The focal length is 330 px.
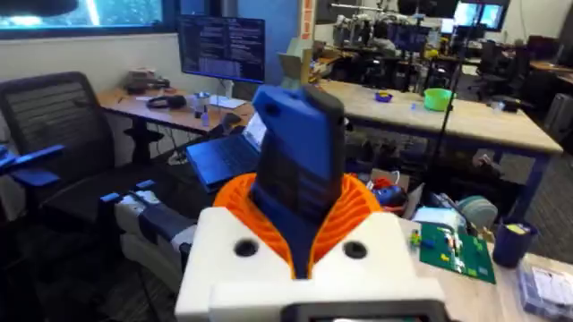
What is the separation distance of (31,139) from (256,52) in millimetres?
1219

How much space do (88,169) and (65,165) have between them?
124 mm

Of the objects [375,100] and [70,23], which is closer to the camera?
[70,23]

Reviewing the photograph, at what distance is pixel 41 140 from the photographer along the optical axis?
1614 mm

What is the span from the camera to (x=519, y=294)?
2.259 feet

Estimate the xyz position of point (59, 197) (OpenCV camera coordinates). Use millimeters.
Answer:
(-1152, 205, 1631)

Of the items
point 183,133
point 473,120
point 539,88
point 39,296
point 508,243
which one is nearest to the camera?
point 508,243

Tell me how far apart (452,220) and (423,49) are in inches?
187.91

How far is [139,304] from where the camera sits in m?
1.633

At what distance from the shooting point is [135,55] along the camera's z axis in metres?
2.446

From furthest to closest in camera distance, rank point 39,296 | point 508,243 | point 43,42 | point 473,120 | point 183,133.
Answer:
point 183,133
point 473,120
point 43,42
point 39,296
point 508,243

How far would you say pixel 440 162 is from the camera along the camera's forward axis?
2.436 metres

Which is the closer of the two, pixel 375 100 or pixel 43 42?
pixel 43 42

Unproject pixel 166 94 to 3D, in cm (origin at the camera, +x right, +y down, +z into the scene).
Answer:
(-83.1, -41.9, 220.7)

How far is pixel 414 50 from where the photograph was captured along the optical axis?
5059 millimetres

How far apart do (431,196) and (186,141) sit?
2.455m

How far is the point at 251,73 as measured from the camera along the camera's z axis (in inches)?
77.39

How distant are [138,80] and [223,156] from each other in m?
1.478

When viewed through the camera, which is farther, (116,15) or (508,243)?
(116,15)

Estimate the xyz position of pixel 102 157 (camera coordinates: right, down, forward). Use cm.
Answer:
(-110.1, 0.9, 191.8)

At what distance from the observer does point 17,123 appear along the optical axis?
1519 mm

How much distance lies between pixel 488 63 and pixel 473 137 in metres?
5.582

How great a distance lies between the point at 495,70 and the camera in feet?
21.149
